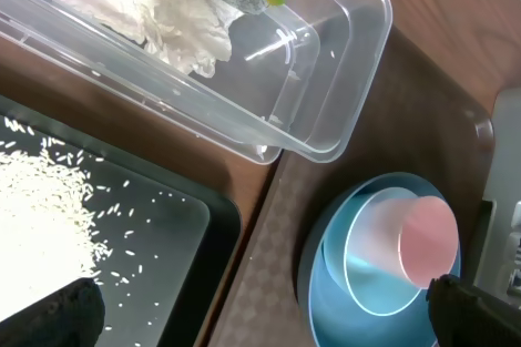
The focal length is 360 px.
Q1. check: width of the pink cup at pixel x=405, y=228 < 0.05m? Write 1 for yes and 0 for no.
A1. 0

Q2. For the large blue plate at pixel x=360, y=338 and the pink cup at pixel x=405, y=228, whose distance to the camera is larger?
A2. large blue plate

